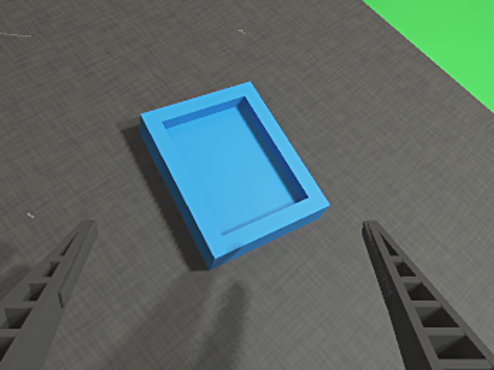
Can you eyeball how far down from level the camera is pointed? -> 59 deg.
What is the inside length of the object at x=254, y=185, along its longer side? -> 2.5 in.
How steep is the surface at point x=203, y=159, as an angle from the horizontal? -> 0 deg.
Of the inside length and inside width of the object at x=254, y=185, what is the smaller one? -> 1.9 in.
